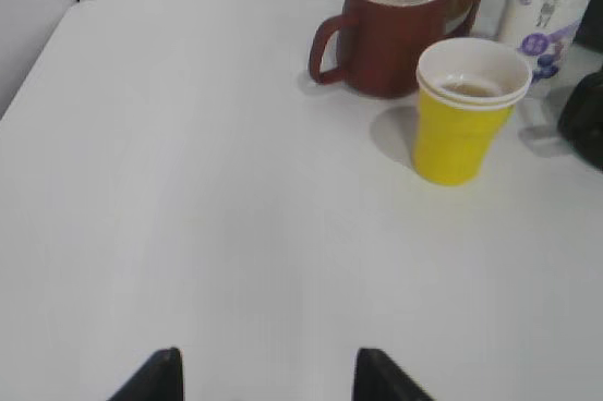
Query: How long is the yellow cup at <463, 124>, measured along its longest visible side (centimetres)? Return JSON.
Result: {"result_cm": 9.9}
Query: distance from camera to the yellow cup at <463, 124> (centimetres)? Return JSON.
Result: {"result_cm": 35.1}
